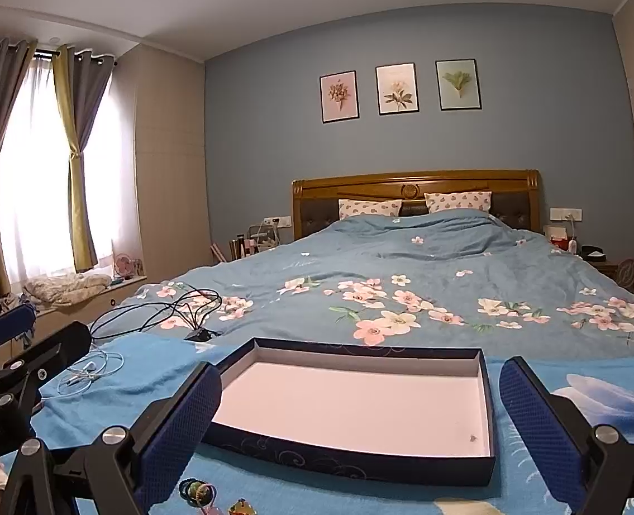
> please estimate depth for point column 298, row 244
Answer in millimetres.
The depth is 1959 mm.
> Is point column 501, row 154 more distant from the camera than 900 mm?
yes
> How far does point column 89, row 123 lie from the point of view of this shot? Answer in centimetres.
It's roughly 210.8 cm from the lens.
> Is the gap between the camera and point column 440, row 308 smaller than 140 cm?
yes
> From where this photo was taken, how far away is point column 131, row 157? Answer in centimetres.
Approximately 230.2 cm.
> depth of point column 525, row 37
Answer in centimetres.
Close to 177.3 cm.
